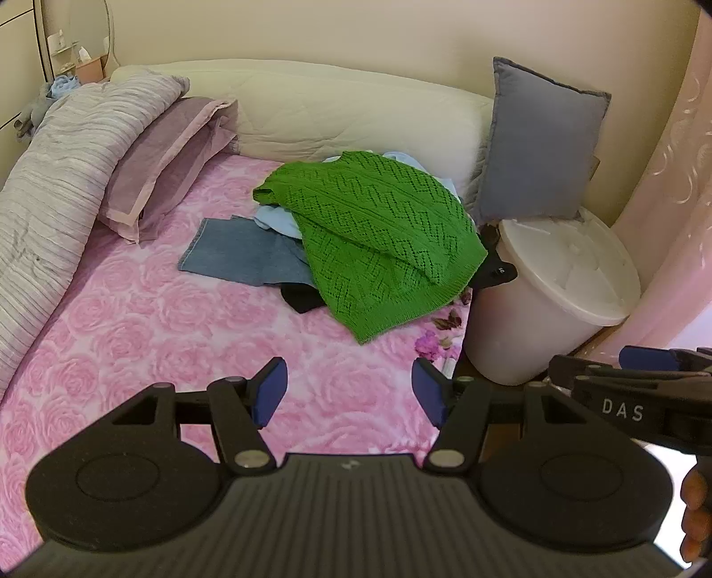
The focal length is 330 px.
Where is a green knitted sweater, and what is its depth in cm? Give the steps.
Pixel: (378, 240)
Edge pixels: (310, 271), (440, 183)
Size in pixels = sqrt((440 - 310)^2 + (271 - 183)^2) = 157 px
Real size ≈ 29.4 cm
Distance = focal length * real size / size in pixels = 330 * 29.4 / 157 = 61.8 cm
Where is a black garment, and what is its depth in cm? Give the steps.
Pixel: (301, 296)
Edge pixels: (285, 301), (316, 290)
Size in pixels = sqrt((316 - 285)^2 + (301 - 290)^2) = 33 px
Real size ≈ 6.2 cm
Distance = focal length * real size / size in pixels = 330 * 6.2 / 33 = 62.0 cm
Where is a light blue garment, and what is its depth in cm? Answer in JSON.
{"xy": [276, 220], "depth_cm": 68.1}
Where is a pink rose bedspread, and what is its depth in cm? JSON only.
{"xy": [147, 338], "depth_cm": 55.5}
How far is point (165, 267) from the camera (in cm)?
66.5
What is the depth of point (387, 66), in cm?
83.4
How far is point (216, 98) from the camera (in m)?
0.82
